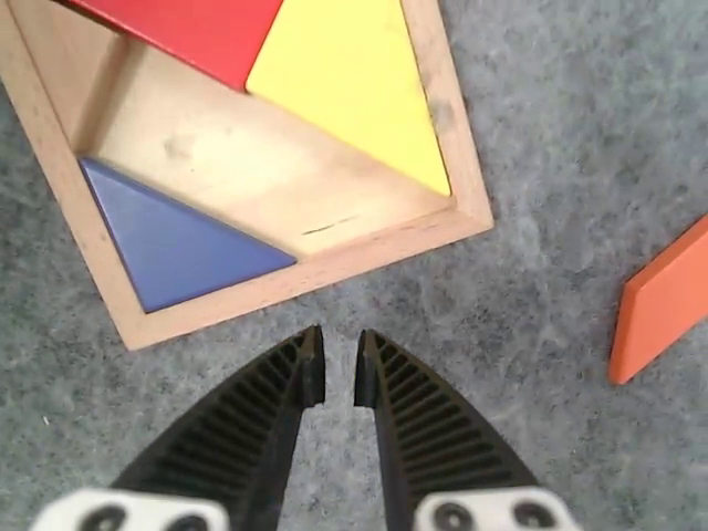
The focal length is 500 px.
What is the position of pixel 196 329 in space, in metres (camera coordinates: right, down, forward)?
(-0.052, 0.020, 0.155)

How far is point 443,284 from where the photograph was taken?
0.17 meters

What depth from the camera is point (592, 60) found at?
0.16 m

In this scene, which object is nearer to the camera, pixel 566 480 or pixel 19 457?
pixel 19 457

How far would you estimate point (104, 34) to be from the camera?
135 mm

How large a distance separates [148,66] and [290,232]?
0.206 ft

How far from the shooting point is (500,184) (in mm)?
165

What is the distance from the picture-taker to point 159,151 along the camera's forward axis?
151mm

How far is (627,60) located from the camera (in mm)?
162

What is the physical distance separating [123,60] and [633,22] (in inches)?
6.17

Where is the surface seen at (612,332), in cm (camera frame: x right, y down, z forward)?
(8.9, 2.4, 18.0)

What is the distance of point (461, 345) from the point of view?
0.17 metres

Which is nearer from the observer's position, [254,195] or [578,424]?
[254,195]

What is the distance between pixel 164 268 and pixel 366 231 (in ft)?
0.21

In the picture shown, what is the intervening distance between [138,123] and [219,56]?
0.03 m

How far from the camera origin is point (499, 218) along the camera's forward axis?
0.17m

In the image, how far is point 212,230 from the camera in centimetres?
15.0

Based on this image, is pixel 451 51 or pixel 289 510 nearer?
pixel 451 51

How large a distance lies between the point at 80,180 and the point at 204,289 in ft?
0.15

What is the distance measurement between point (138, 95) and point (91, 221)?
3.9 cm

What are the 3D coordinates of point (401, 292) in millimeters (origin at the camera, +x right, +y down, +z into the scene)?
(12, 9, 169)
